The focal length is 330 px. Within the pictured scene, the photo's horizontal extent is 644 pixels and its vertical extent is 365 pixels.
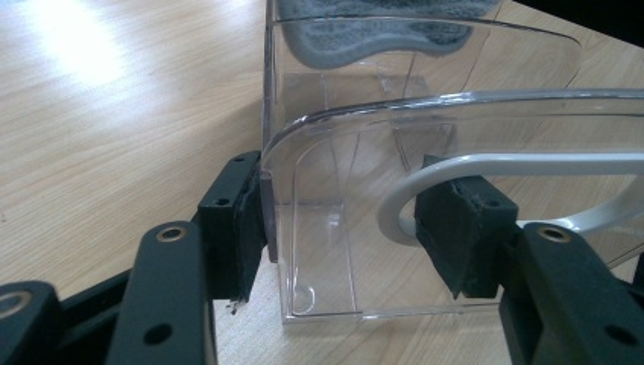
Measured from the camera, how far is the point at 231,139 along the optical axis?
0.26 meters

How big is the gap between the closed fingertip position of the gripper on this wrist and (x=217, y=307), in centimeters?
11.9

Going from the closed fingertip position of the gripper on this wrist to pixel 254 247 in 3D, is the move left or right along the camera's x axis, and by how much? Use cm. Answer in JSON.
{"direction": "left", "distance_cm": 2.4}

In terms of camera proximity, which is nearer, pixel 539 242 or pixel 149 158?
pixel 539 242

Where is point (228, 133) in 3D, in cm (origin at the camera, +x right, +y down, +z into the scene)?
(-7.4, -3.9, 26.2)

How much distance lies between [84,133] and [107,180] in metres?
0.06

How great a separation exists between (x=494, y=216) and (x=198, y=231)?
6.9 centimetres

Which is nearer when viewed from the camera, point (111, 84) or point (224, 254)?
point (224, 254)

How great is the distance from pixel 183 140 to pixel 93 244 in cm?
9.5

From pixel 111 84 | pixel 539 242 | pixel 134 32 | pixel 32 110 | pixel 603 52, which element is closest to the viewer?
pixel 539 242

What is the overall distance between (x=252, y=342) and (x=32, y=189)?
0.18m

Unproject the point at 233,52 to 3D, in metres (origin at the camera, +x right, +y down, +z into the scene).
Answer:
(-0.090, -0.132, 0.333)

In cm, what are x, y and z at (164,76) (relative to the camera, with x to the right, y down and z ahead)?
(-14.4, -9.7, 30.1)

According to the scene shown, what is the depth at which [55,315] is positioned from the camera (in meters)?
0.06

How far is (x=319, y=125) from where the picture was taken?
85mm

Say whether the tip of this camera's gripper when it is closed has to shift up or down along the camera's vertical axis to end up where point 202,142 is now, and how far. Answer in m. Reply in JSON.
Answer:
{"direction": "up", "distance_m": 0.027}

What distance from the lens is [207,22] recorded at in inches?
14.50

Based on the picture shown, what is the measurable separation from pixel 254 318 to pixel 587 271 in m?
0.15

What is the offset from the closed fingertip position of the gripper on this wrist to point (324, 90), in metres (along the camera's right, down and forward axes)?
(-0.003, -0.079, 0.192)

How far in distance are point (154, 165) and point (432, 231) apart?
0.21m

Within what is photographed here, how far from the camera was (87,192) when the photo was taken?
0.712 ft

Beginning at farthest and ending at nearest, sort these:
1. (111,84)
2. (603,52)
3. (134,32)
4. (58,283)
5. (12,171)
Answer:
(603,52)
(134,32)
(111,84)
(12,171)
(58,283)

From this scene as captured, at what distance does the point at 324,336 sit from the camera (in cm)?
17.4

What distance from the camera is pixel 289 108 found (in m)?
0.28

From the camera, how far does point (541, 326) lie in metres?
0.07

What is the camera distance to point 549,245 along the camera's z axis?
6.9cm

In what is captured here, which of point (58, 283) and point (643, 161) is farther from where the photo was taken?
point (58, 283)
